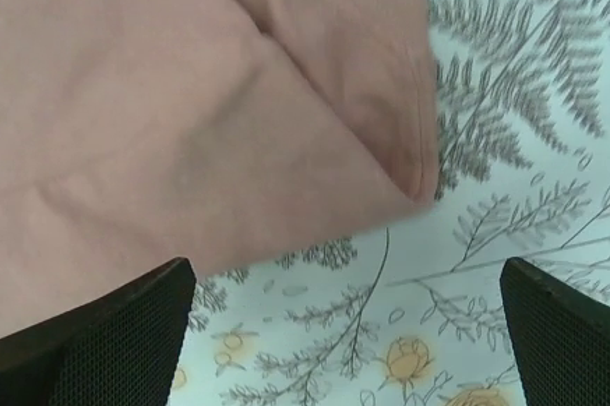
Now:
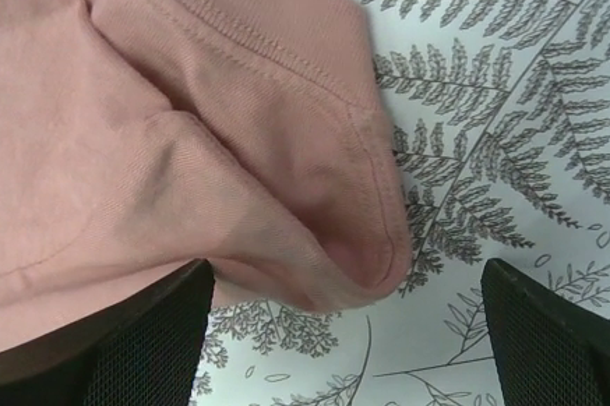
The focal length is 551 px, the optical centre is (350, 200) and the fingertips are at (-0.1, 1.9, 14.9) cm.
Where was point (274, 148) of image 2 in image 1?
[333, 67]
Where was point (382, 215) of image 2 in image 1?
[420, 140]
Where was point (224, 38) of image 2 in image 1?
out of view
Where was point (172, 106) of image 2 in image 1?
[257, 27]
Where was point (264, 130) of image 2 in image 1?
[329, 49]
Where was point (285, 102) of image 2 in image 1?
[351, 32]
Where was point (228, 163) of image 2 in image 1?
[307, 88]
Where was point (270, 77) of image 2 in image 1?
[341, 8]
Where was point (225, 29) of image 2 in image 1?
out of view
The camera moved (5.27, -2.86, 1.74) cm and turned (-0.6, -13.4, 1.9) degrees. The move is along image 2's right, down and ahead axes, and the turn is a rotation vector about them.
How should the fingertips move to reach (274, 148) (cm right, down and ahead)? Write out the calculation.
Match in image 1: (333, 67)
Lens distortion: small
Without the rotation = (333, 67) rotated by (0.6, 13.4, -1.9) degrees = (459, 57)
Shift in x = 459 - 274 = 185 px
Pixels from centre = 459 - 350 = 109 px
Depth = (focal length * move right - pixels from centre * move ahead) / shift = (551 * 5.27 - 109 * 1.74) / 185 = (2903.77 - 189.66) / 185 = 2714.11 / 185 = 14.7 cm
Right of the camera = (x - centre x) * depth / focal length = (274 - 350) * 14.7 / 551 = -2.0 cm
Down from the camera = (y - centre y) * depth / focal length = (148 - 200) * 14.7 / 551 = -1.4 cm
Offset = (right, down, depth) - fingertips = (-2.0, -1.4, 14.7) - (-0.1, 1.9, 14.9) = (-1.9, -3.3, -0.2) cm
Between the fingers? no
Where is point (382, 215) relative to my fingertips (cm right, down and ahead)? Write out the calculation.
Match in image 1: (420, 140)
Lens distortion: small
Without the rotation = (420, 140) rotated by (0.6, 13.4, -1.9) degrees = (555, 126)
Shift in x = 555 - 382 = 173 px
Pixels from centre = 555 - 350 = 205 px
Depth = (focal length * move right - pixels from centre * move ahead) / shift = (551 * 5.27 - 205 * 1.74) / 173 = (2903.77 - 356.7) / 173 = 2547.07 / 173 = 14.7 cm
Right of the camera = (x - centre x) * depth / focal length = (382 - 350) * 14.7 / 551 = 0.9 cm
Down from the camera = (y - centre y) * depth / focal length = (215 - 200) * 14.7 / 551 = 0.4 cm
Offset = (right, down, depth) - fingertips = (0.9, 0.4, 14.7) - (-0.1, 1.9, 14.9) = (1.0, -1.5, -0.2) cm
Between the fingers? maybe
